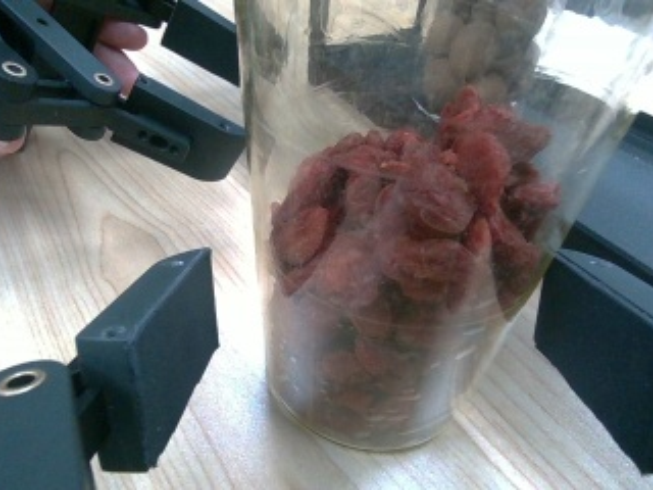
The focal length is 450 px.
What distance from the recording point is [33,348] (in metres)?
0.152

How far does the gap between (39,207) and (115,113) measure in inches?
3.13

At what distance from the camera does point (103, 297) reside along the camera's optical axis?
168mm

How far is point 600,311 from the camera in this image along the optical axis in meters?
0.078

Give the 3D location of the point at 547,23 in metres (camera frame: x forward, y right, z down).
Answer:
(0.059, 0.030, -0.030)

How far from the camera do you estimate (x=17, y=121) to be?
0.475 feet

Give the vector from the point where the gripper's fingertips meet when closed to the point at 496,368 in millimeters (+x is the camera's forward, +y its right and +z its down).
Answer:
(39, 46, 36)

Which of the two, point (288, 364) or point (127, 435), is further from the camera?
point (288, 364)

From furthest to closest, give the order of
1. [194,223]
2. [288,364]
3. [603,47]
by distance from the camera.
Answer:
[194,223] → [288,364] → [603,47]

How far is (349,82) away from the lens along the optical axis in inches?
2.81

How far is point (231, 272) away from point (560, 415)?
128 millimetres

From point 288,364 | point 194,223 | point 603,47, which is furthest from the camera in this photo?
point 194,223

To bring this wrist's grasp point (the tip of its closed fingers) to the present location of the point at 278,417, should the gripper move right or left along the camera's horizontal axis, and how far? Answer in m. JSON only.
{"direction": "left", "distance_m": 0.027}

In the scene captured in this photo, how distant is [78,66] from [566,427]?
0.195 metres

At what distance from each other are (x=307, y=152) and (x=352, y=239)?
1.9 cm

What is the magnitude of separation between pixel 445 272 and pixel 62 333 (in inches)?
5.39

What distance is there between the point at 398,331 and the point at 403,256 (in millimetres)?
20

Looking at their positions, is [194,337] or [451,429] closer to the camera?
[194,337]

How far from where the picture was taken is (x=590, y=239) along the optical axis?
0.168 metres

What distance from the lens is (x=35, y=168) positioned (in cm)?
22.1

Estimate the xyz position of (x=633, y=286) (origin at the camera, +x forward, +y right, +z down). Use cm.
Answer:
(7.8, 5.5, 0.8)

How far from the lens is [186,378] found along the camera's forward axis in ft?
0.278

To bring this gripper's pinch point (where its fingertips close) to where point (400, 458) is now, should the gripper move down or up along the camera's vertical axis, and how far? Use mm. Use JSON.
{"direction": "down", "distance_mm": 56}

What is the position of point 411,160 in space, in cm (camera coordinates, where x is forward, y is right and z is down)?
(7.5, 1.4, -1.4)

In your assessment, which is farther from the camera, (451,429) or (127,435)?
(451,429)

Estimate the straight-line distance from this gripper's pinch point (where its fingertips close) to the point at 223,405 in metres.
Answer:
0.068

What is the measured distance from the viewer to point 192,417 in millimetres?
137
